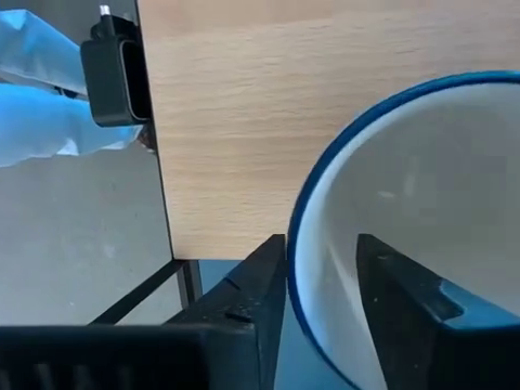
Question: I need to point straight at the black block. How much left/right, how much up/down?
1: left by 10.3 cm, down by 5.5 cm
2: left by 10.3 cm, up by 5.5 cm
3: right by 10.3 cm, down by 5.5 cm
4: right by 10.3 cm, up by 5.5 cm
Answer: 2: left by 10.3 cm, up by 5.5 cm

Question: How far does the hand have to reach forward to get level with the black block?
1: 9.4 cm
2: 41.4 cm
3: 19.7 cm
4: 4.5 cm
Answer: 1: 9.4 cm

